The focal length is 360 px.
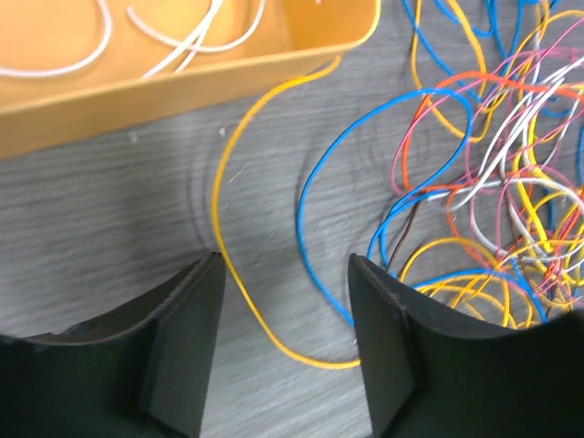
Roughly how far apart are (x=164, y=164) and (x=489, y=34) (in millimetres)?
200

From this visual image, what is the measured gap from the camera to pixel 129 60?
0.131 metres

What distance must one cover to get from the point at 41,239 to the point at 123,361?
9.1cm

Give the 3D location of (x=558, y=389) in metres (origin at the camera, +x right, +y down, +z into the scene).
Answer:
(0.029, 0.018, 0.039)

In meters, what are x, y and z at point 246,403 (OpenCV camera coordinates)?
(-0.021, 0.085, 0.165)

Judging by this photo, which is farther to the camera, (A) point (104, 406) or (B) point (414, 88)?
(B) point (414, 88)

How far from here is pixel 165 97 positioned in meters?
0.104

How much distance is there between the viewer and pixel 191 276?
11.3 centimetres

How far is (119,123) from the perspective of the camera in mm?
122

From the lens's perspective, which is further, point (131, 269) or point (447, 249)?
point (447, 249)

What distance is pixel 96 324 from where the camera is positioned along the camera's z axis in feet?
0.250

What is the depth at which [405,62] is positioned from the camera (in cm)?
18.6

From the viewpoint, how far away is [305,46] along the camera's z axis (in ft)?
0.482

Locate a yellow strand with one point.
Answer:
(240,284)

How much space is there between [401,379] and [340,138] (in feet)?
0.322

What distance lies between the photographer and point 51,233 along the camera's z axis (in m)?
0.127

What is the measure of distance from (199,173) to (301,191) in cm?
4.7
